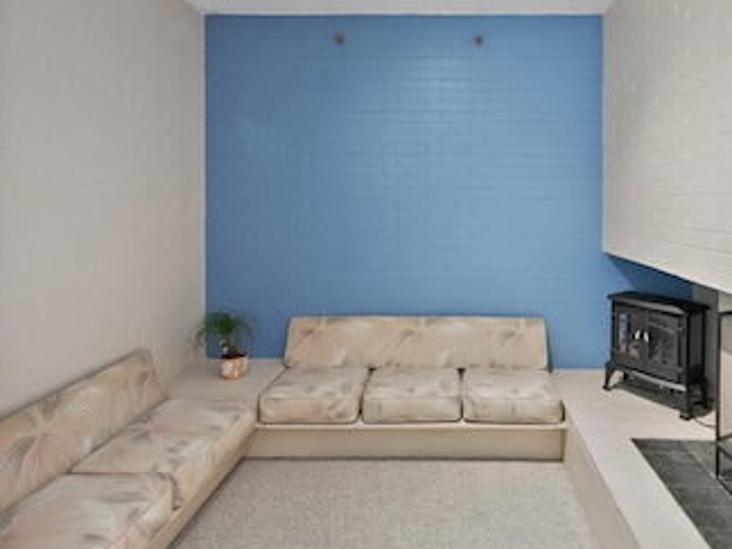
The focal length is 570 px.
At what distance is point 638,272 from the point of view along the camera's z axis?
3.79 metres

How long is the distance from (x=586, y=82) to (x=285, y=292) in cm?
262

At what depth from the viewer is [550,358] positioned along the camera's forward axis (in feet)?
13.1

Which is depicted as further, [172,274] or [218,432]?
[172,274]

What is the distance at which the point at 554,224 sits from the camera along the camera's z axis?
3.89 metres

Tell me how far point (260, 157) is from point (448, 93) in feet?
4.65

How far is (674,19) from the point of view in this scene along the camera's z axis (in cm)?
235

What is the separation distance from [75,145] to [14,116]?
40 cm

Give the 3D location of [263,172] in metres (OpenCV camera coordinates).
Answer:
(-0.70, -0.75, 4.21)

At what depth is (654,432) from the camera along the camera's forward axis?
2.86m

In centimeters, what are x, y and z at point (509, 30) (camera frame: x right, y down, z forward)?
(102, -172, 377)

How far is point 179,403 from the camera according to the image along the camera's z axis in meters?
3.44

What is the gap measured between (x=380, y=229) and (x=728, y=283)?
252 centimetres

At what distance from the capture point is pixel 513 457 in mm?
3410

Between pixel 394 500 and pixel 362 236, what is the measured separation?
179cm

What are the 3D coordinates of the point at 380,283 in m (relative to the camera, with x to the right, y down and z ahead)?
(0.14, 0.05, 4.17)

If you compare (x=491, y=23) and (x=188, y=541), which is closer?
(x=188, y=541)

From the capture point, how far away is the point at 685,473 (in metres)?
2.45

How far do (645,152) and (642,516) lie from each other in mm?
1786

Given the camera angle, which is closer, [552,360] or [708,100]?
[708,100]

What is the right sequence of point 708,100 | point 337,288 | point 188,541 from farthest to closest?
point 337,288, point 188,541, point 708,100

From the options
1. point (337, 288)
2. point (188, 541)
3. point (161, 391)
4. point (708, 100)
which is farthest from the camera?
point (337, 288)

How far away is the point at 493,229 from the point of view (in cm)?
398
